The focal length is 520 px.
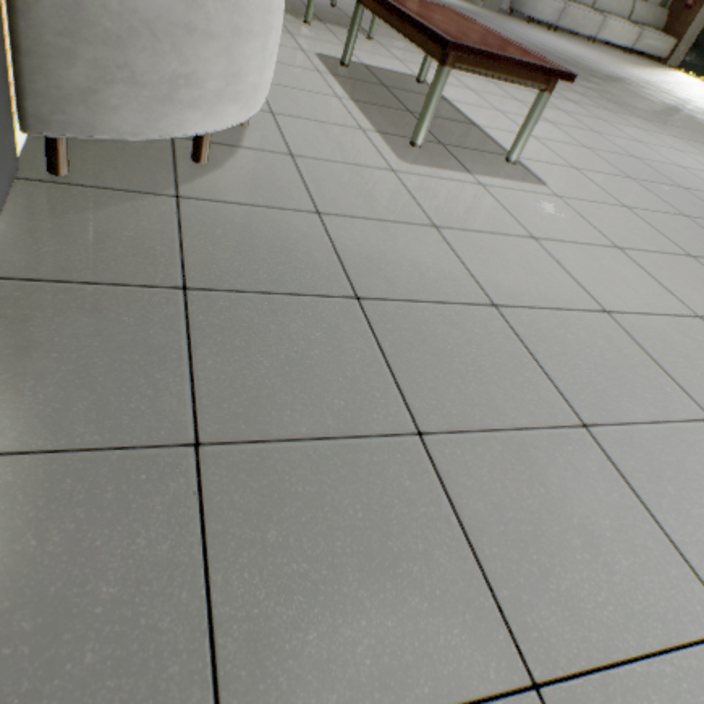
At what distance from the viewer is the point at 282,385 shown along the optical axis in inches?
47.1

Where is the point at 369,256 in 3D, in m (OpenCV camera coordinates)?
(0.06, -0.33, 1.75)

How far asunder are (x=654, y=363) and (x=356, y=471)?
4.00ft

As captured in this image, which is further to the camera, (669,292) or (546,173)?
(546,173)

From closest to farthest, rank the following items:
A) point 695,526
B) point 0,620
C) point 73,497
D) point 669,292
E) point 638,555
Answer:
1. point 0,620
2. point 73,497
3. point 638,555
4. point 695,526
5. point 669,292

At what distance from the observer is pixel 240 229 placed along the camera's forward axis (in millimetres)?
1638

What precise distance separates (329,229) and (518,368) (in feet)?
2.60

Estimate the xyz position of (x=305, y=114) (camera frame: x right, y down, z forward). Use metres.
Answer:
(-0.25, -1.27, 2.66)

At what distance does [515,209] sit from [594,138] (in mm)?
2340

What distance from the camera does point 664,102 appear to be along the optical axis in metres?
7.26

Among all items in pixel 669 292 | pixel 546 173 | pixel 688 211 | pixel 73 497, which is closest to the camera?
pixel 73 497

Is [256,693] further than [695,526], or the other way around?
[695,526]

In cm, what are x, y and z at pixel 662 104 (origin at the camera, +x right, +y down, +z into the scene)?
(423, -341, 708)

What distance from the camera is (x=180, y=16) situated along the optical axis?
4.55 ft

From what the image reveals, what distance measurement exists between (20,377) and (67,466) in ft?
0.78

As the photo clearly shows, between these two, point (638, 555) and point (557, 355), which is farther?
point (557, 355)

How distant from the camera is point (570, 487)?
1.24 metres

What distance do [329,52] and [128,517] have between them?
402 centimetres

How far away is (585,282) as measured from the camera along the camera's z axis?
6.84 ft

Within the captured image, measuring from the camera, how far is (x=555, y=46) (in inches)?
371

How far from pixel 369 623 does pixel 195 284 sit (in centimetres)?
92

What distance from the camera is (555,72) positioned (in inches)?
103

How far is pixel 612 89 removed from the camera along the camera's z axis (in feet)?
22.4
